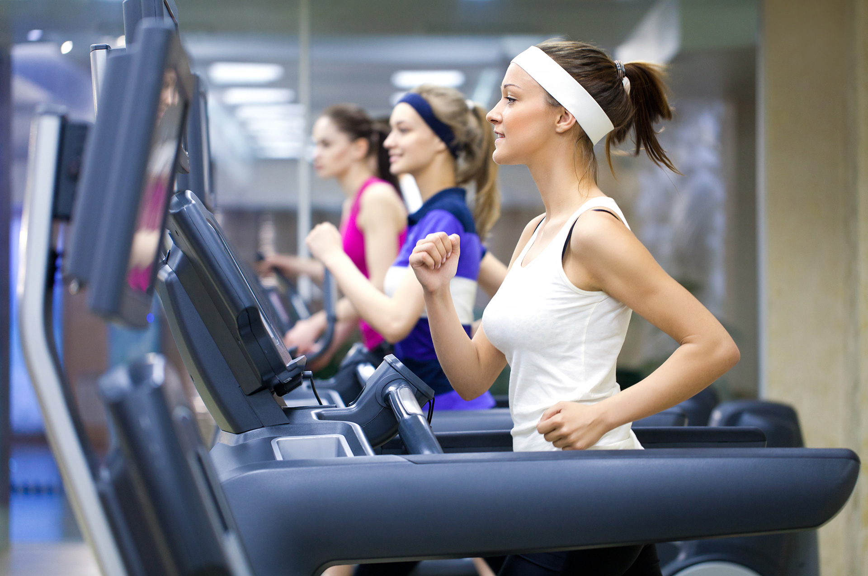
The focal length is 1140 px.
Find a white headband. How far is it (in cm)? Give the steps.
Pixel: (566, 92)
Edges: (524, 50), (607, 133)
Size in pixels = sqrt((607 - 524)^2 + (133 - 50)^2) = 117 px
Actual size: about 20.2 cm
Depth = focal length * actual size / size in pixels = 1140 * 20.2 / 117 = 196.8 cm
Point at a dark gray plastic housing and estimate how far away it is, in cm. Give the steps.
Pixel: (140, 177)
Edges: (116, 321), (166, 26)
Size in pixels = sqrt((166 - 116)^2 + (321 - 26)^2) = 299 px
Actual size: about 38.0 cm
Depth = focal length * actual size / size in pixels = 1140 * 38.0 / 299 = 144.9 cm
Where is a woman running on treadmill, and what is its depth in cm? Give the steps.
Pixel: (439, 179)
Edges: (434, 408), (447, 90)
Size in pixels = sqrt((447 - 434)^2 + (408 - 90)^2) = 318 px
Actual size: about 74.0 cm
Depth = focal length * actual size / size in pixels = 1140 * 74.0 / 318 = 265.3 cm
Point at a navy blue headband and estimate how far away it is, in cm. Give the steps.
Pixel: (431, 120)
Edges: (407, 92), (457, 156)
Size in pixels = sqrt((457 - 407)^2 + (156 - 92)^2) = 81 px
Actual size: about 19.8 cm
Depth = focal length * actual size / size in pixels = 1140 * 19.8 / 81 = 278.7 cm
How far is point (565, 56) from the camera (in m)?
1.975
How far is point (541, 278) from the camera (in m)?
1.892
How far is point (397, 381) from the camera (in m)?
2.019
